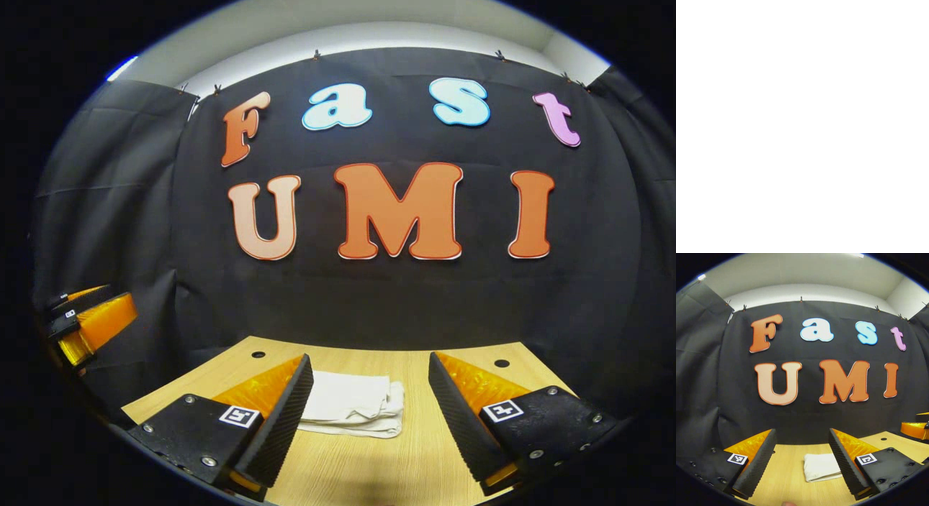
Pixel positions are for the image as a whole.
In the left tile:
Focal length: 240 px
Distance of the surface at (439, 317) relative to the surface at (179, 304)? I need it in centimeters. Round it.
101 cm

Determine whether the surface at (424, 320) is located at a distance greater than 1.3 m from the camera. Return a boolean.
false

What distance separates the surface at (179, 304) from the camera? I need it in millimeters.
790 mm

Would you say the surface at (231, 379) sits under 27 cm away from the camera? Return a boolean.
false

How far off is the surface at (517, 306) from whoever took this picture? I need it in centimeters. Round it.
55 cm

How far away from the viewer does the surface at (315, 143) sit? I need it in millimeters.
610 mm

